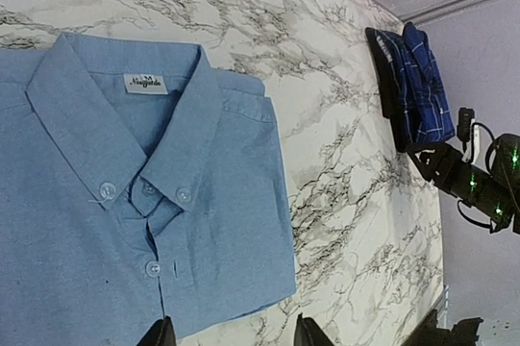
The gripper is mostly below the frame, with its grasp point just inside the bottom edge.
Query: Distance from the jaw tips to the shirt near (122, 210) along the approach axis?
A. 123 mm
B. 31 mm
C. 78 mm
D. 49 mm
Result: A
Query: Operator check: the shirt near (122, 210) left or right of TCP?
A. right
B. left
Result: B
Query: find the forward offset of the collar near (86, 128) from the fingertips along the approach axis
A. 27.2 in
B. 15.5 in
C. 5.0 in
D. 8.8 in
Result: C
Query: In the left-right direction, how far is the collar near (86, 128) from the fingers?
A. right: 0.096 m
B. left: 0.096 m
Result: B
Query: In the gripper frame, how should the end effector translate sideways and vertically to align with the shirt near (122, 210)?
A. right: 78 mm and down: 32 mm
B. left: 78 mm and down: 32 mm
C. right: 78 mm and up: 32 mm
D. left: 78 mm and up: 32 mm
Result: B
